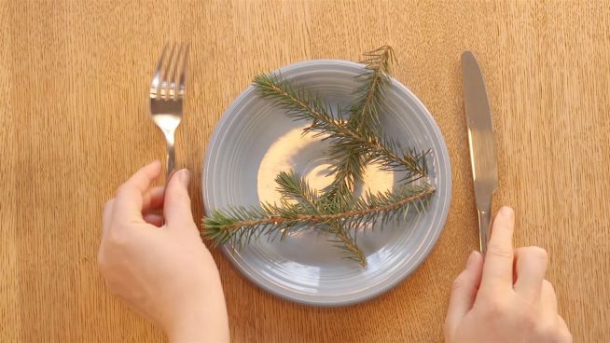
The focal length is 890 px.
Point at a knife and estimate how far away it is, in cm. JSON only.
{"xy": [480, 143], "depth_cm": 68.4}
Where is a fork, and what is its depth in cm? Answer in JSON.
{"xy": [169, 95], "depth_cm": 67.8}
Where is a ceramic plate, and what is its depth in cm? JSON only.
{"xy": [285, 149], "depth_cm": 68.9}
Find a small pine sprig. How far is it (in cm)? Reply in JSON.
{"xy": [311, 214], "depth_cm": 63.6}
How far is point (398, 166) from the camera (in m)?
0.669
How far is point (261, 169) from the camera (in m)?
0.688
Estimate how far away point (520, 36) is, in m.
0.704
